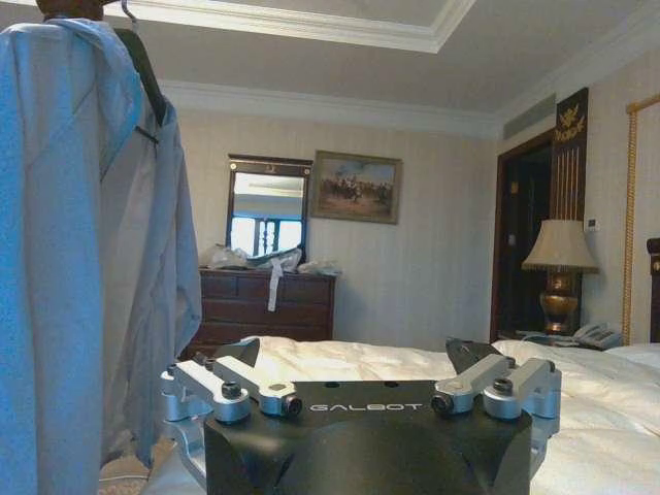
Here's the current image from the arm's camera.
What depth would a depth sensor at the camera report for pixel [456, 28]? ~2.58 m
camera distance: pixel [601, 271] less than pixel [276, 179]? yep
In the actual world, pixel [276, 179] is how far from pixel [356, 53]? ~1.27 m
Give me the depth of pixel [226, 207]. ~3.64 m
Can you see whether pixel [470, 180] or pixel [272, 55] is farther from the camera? pixel [470, 180]
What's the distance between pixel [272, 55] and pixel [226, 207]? ~1.33 m
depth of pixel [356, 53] ~2.94 m
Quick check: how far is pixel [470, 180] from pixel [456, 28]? ~1.63 m
